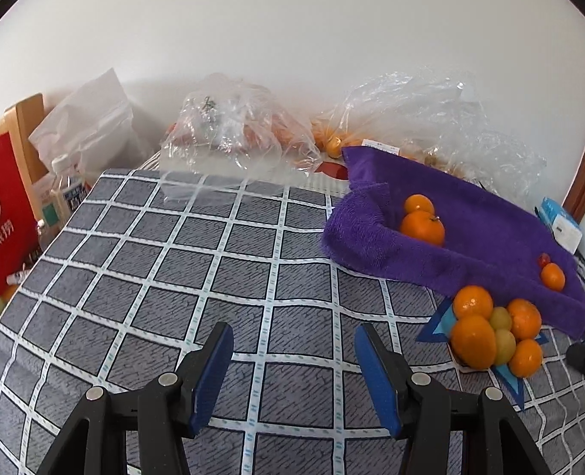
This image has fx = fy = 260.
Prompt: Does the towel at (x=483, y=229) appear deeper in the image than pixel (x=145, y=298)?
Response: Yep

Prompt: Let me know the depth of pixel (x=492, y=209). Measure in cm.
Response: Approximately 32 cm

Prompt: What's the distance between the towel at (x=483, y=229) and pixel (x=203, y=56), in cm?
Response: Approximately 54 cm

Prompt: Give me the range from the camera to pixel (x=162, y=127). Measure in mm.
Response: Approximately 470 mm

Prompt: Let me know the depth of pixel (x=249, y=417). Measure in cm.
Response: Approximately 10 cm

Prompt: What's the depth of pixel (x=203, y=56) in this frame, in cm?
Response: Approximately 39 cm

